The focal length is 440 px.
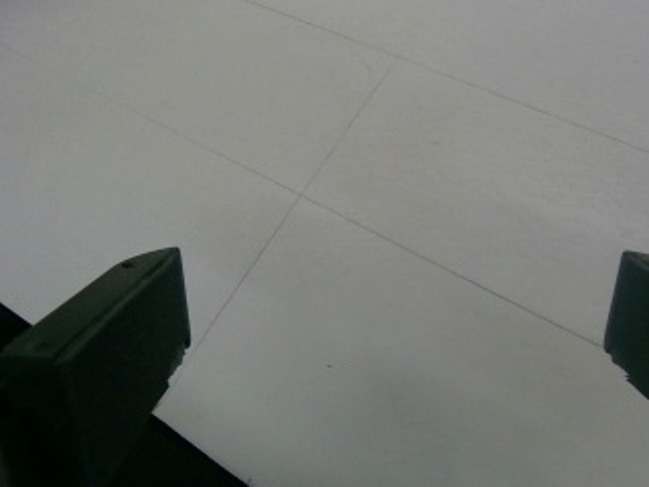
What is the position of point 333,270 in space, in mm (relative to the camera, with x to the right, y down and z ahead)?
(4, 12, 190)

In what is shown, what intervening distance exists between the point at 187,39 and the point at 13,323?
170mm

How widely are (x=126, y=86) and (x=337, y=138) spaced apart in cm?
12.3

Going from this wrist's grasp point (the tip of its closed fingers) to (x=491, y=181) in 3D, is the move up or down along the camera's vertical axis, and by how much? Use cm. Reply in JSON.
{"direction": "up", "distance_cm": 3.4}

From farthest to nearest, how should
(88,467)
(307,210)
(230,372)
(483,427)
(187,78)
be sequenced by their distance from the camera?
(187,78)
(307,210)
(230,372)
(483,427)
(88,467)

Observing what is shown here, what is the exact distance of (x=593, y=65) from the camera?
20.9cm

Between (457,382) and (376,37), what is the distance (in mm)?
180

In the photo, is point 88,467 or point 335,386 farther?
point 335,386

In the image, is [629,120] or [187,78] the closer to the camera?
[629,120]

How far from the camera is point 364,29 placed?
23.8cm

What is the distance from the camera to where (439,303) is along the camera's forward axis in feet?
0.583

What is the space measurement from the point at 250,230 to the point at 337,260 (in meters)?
0.043

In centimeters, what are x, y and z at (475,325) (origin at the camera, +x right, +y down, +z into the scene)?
(6.1, 3.3, 17.2)

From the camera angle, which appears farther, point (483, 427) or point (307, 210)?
point (307, 210)

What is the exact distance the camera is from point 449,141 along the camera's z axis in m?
0.205

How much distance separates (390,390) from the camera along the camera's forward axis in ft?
0.553

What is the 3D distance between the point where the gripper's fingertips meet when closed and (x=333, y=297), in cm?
7.7

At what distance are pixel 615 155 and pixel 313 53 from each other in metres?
0.158

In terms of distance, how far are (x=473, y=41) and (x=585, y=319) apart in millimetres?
150

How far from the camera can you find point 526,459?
0.500 ft

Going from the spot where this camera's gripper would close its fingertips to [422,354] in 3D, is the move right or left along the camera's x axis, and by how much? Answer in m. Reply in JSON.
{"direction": "right", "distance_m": 0.022}

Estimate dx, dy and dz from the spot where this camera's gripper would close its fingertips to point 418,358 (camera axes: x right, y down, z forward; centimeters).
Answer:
(2.1, 3.9, 6.0)

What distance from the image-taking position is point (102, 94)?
0.808 ft

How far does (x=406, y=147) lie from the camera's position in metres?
0.207

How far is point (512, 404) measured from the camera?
0.160 metres

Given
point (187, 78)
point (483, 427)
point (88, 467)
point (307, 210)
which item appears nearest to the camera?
point (88, 467)

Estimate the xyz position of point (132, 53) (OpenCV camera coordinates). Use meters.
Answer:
(-0.107, -0.107, 0.255)
